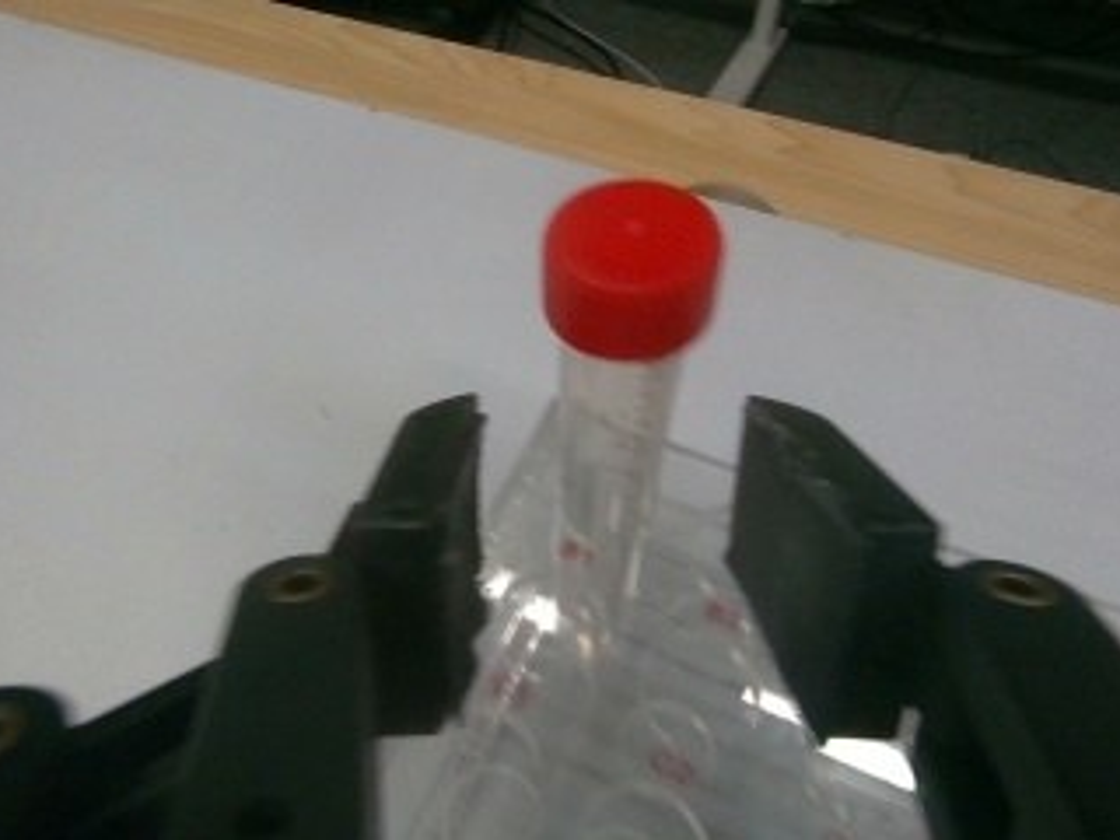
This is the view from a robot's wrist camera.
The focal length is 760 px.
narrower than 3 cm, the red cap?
Yes.

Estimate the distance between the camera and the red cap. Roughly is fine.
8 cm.

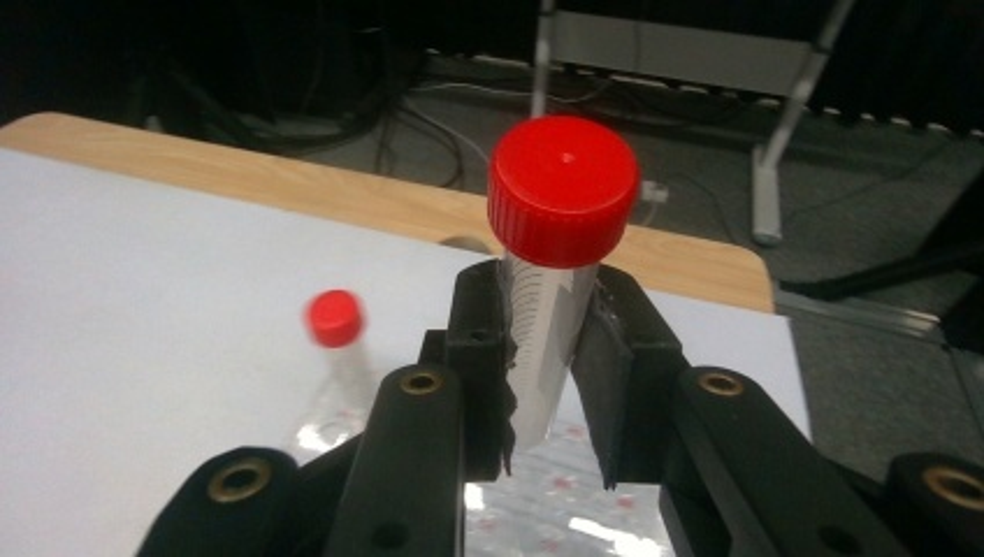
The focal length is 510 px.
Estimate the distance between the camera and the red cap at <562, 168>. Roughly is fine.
7 cm.

